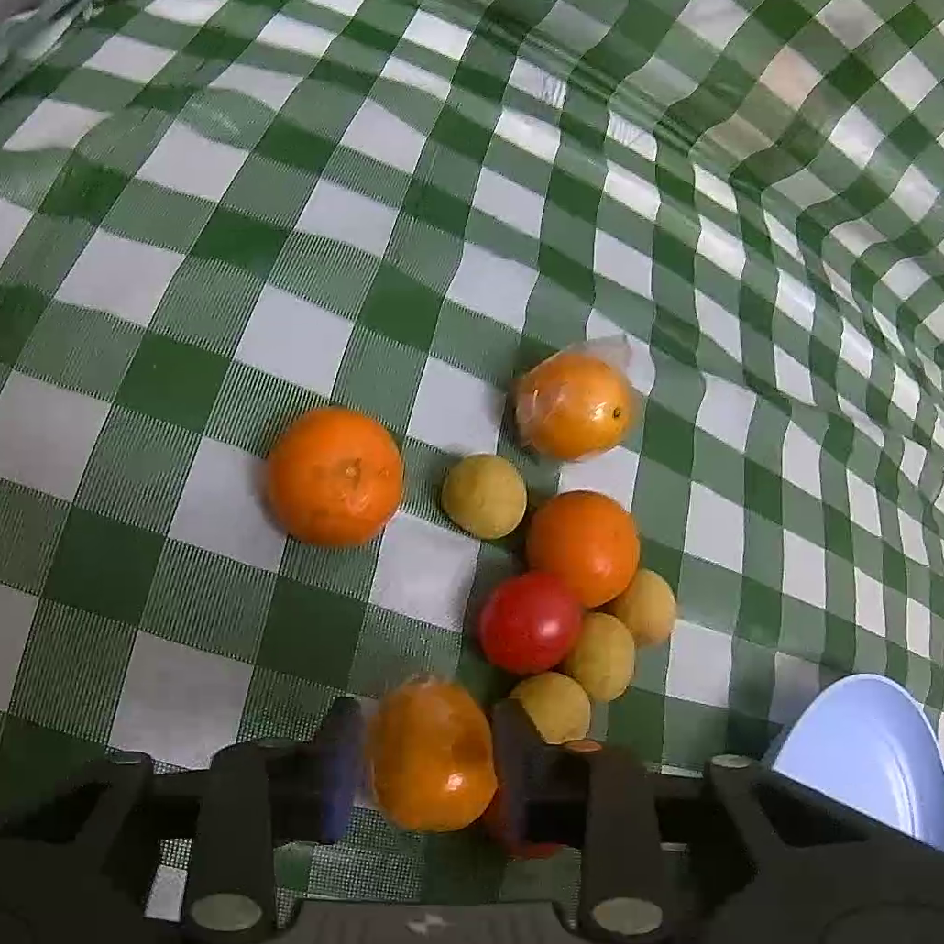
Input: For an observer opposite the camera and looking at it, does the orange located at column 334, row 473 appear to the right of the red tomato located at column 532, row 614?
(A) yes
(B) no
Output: A
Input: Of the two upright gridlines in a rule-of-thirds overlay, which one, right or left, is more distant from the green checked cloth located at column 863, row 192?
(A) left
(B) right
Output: A
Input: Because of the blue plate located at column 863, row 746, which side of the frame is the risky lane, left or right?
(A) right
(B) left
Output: A
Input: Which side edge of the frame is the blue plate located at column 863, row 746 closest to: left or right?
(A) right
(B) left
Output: A
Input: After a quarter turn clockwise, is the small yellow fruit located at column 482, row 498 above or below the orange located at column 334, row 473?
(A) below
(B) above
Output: A
